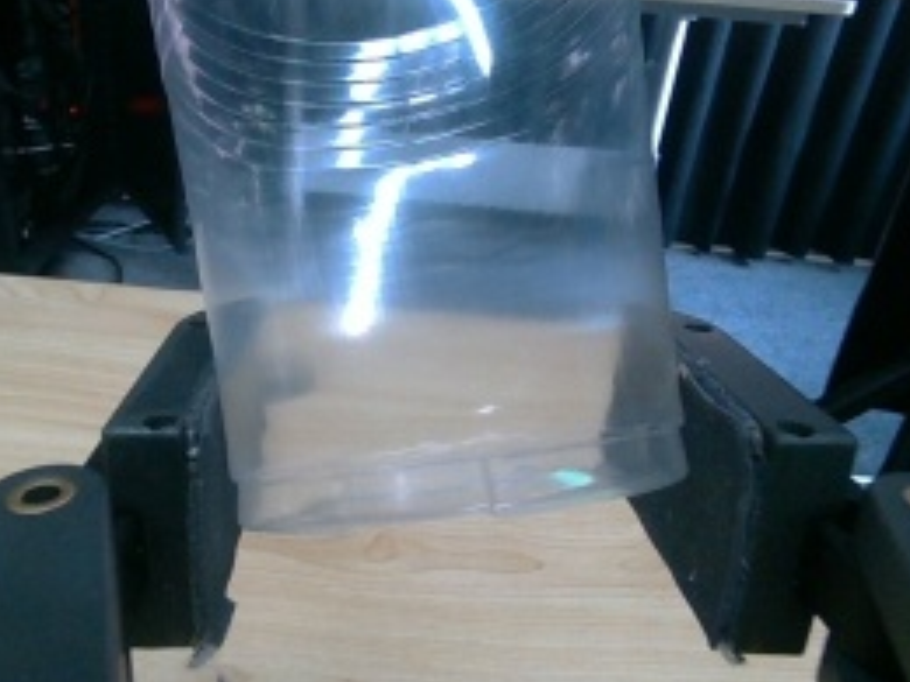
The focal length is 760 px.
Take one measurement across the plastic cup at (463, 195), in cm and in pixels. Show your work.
Real span ≈ 4.7 cm
Endpoints: (194, 224), (650, 176)
Span in pixels = √((650 − 194)² + (224 − 176)²) = 459 px
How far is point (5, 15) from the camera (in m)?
1.763
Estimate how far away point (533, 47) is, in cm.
7.2
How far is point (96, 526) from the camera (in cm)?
6.2
